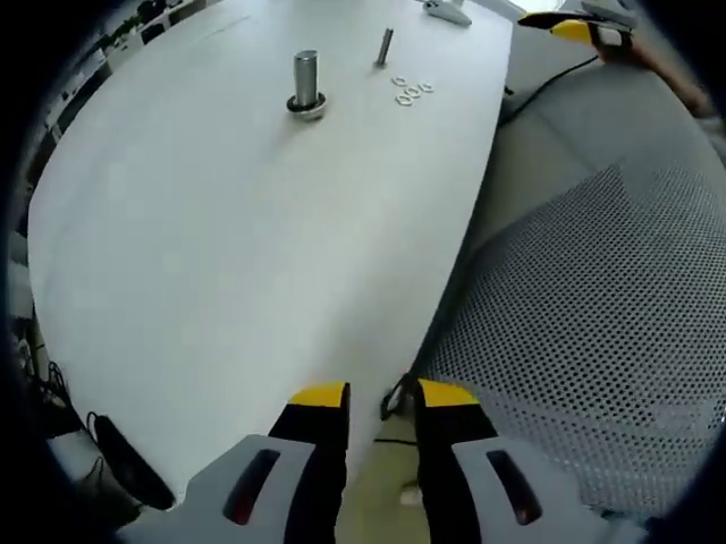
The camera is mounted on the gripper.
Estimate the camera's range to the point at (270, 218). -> Approximately 15.6 cm.
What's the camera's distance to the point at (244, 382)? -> Approximately 13.2 cm.
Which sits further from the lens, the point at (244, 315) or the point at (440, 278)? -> The point at (440, 278).
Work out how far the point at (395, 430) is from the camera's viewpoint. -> Approximately 14.5 cm.
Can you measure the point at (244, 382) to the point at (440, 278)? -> Approximately 15.8 cm.
